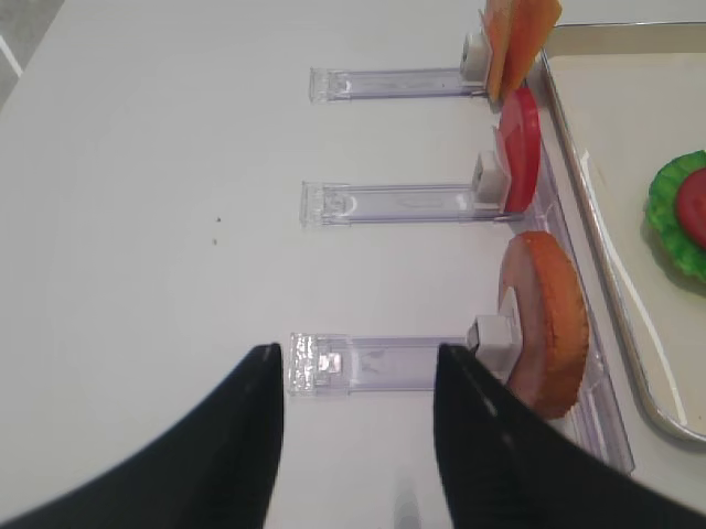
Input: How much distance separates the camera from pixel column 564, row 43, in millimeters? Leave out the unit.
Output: 482
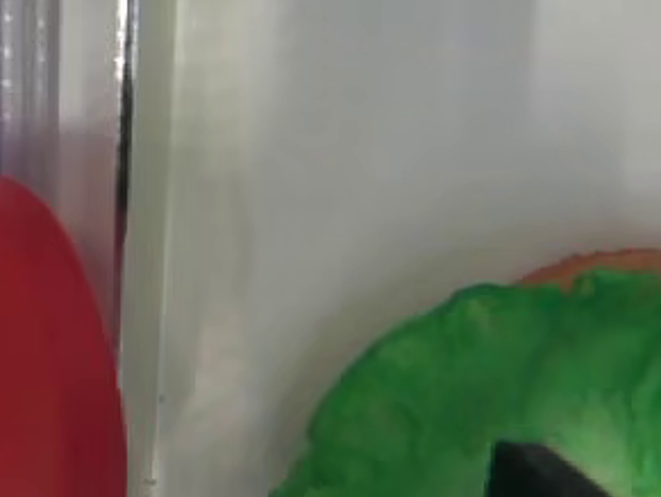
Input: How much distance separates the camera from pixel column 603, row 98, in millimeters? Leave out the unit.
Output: 235
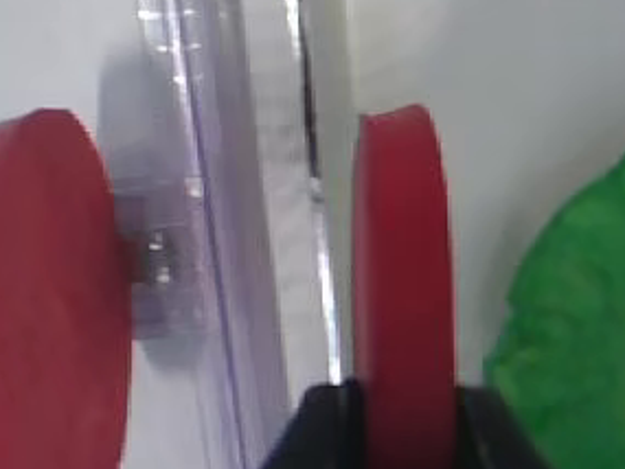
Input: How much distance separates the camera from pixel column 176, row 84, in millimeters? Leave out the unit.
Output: 239
